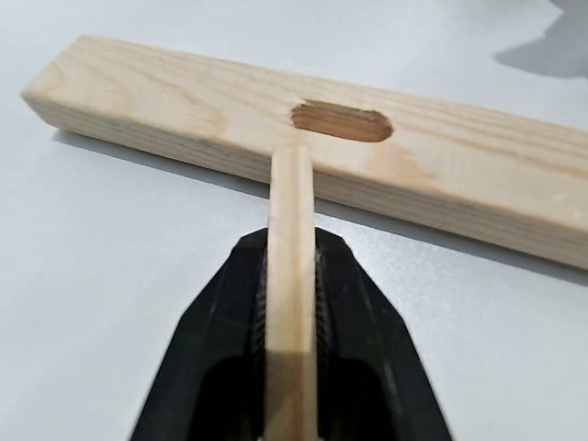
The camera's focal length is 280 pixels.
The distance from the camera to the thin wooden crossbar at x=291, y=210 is 76 mm.
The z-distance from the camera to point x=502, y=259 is 99 mm.
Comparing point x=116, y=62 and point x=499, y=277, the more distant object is point x=116, y=62.
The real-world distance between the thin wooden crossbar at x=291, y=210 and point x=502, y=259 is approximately 80 mm.
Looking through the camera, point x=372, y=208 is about 97 mm away.
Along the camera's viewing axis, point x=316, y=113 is 108 mm out.
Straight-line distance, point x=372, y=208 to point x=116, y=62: 123 mm.
